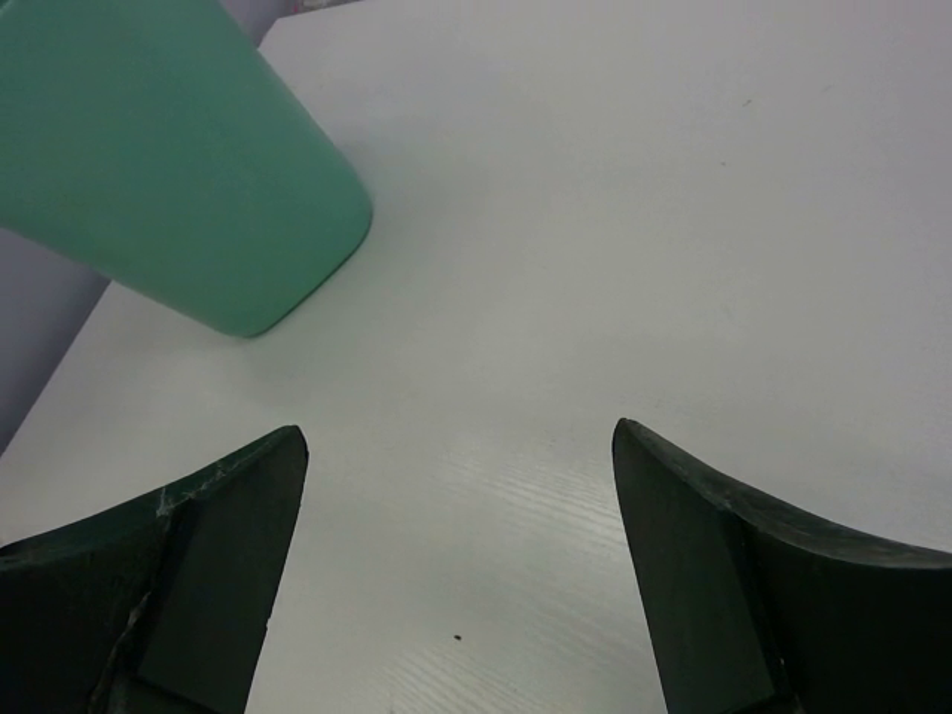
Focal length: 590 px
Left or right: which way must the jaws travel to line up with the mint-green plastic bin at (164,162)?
Left.
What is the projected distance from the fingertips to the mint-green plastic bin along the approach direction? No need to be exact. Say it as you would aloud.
Two hundred fifty-four millimetres.
